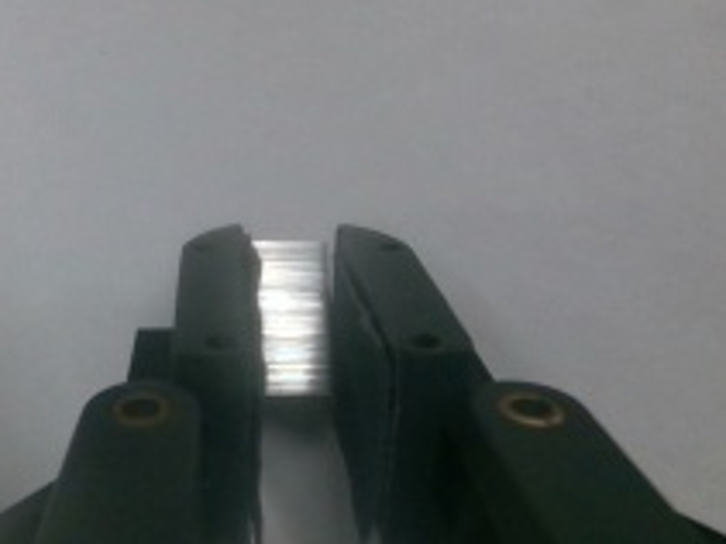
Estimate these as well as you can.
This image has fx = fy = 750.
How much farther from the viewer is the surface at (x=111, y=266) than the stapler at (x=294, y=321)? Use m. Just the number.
0.021
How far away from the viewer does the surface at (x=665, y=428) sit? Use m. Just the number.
0.115
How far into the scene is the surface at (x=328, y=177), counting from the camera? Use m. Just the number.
0.129
